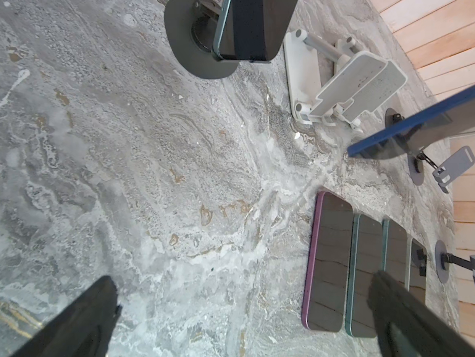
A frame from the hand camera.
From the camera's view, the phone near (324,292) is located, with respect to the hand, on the right.
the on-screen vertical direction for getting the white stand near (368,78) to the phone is down
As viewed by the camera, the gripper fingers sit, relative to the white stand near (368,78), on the left.
